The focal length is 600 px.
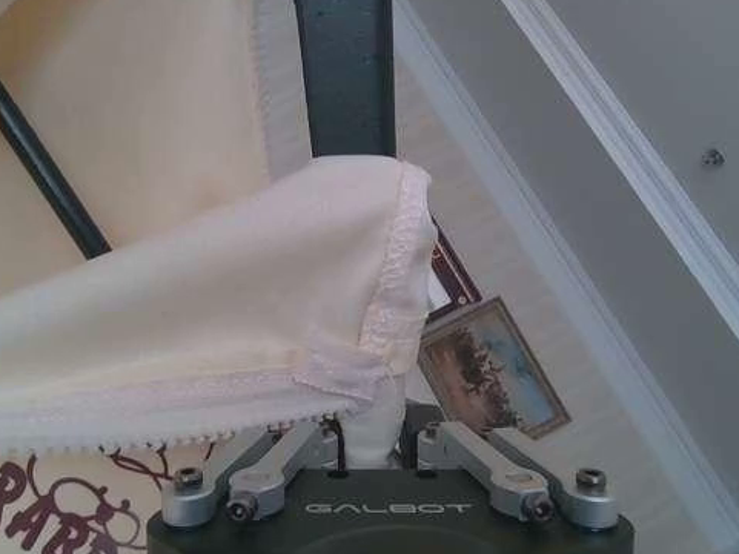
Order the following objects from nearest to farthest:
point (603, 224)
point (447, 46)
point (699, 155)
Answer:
point (699, 155) → point (603, 224) → point (447, 46)

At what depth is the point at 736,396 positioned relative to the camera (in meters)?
2.821

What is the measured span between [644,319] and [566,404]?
2.133ft

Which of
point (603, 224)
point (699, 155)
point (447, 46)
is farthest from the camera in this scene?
point (447, 46)

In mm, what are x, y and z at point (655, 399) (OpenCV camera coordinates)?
(1625, 702, 3494)

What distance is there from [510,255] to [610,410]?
105.4cm

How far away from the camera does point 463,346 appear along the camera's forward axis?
11.634 ft

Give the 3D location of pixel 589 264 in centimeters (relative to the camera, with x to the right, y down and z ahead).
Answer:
(125.4, -7.0, 350.5)

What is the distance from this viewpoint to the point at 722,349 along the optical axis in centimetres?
273.4

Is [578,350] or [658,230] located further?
[578,350]

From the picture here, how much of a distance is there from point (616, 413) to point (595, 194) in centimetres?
129.3

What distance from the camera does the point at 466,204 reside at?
3.767 metres

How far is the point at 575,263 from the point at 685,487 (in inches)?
54.26

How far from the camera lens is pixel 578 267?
3.626 m

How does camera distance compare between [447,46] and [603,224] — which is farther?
[447,46]

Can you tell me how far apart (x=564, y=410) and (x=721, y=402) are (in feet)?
2.606

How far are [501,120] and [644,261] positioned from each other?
121.0 cm

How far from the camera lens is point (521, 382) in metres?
3.504

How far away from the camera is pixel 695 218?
8.600 ft

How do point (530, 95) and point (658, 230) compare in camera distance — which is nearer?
point (658, 230)

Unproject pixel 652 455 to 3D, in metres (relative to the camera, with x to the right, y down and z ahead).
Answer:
(1.581, 1.000, 3.430)

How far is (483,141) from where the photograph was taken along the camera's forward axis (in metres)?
3.863

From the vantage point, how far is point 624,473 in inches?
133.74
